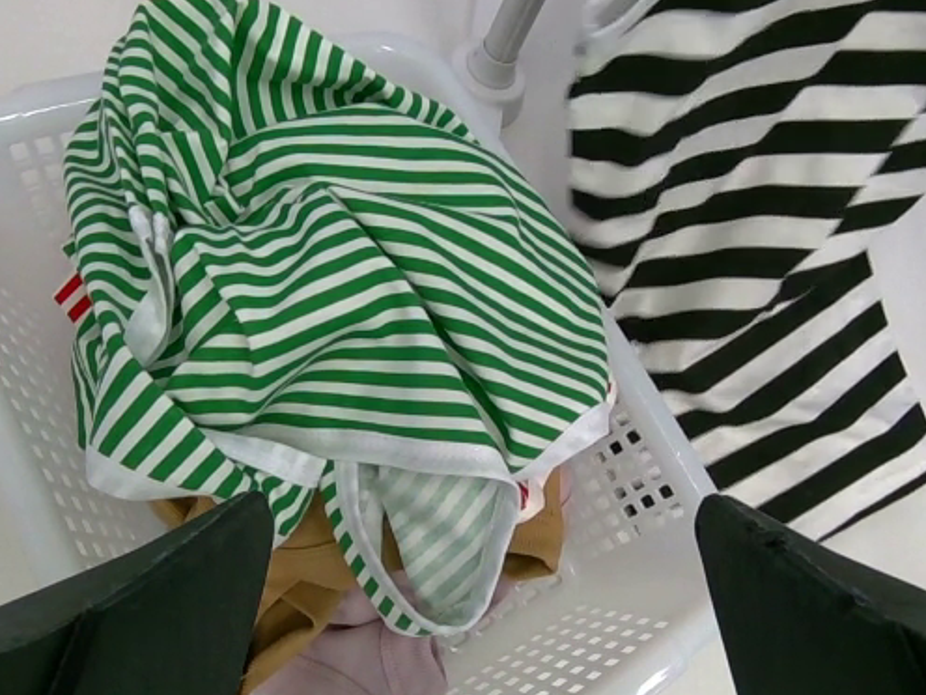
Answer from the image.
lateral move to align with the tan garment at pixel [307, 580] (cm; count right as positive) = -8
TCP lateral offset to the striped cloth at pixel [344, 309] (cm; count right as positive) = -5
the white basket at pixel [585, 645] separation from fingertips (cm) = 22
fingertip plane to the tan garment at pixel [307, 580] (cm) = 7
forward gap from the gripper tips along the gripper's pointing direction to the striped cloth at pixel [344, 309] (cm) = 11
